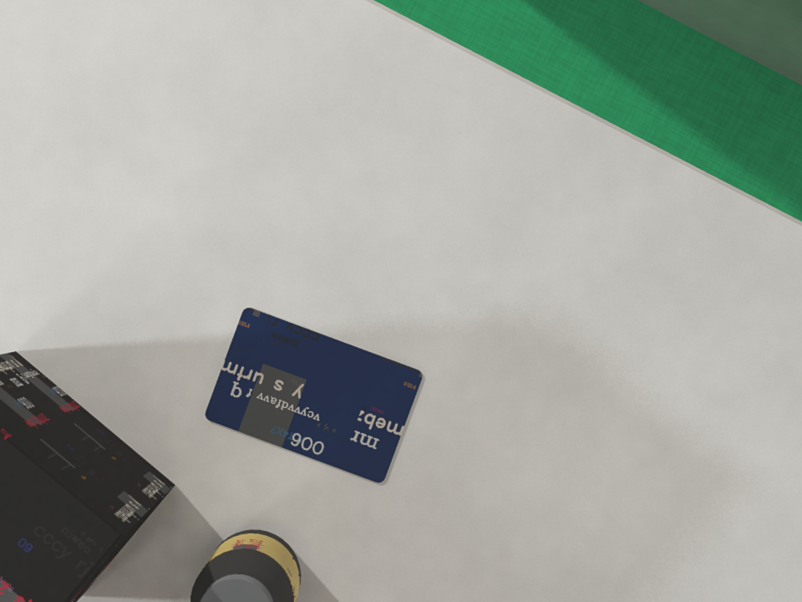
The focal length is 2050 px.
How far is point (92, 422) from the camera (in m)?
0.901
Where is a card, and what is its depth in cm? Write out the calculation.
Pixel: (313, 395)
Edge pixels: (224, 362), (403, 428)
Size in pixels = √((403 − 224)² + (428 − 362)²) = 191 px
Actual size ≈ 8.5 cm
Depth = focal length × actual size / size in pixels = 2050 × 8.5 / 191 = 91.2 cm
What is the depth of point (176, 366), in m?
0.919
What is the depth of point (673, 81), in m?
1.773
